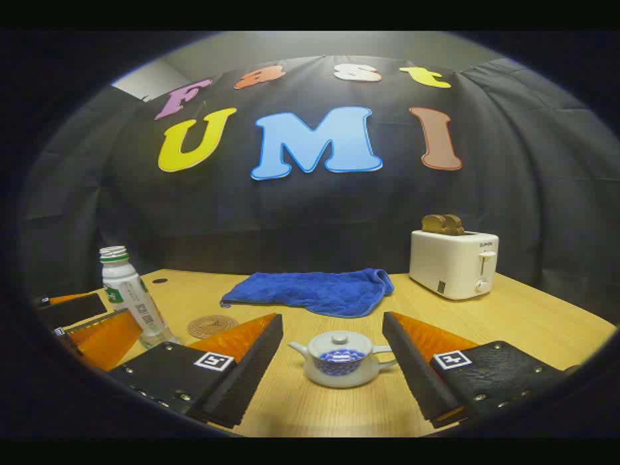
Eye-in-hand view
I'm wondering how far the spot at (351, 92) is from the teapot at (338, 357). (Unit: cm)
About 76.0cm
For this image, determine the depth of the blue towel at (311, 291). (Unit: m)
About 0.451m
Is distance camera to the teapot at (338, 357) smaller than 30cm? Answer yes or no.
Yes
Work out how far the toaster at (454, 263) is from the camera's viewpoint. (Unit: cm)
About 33.3cm
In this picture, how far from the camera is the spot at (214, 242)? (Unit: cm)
About 67.0cm
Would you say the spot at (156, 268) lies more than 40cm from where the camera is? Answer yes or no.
Yes
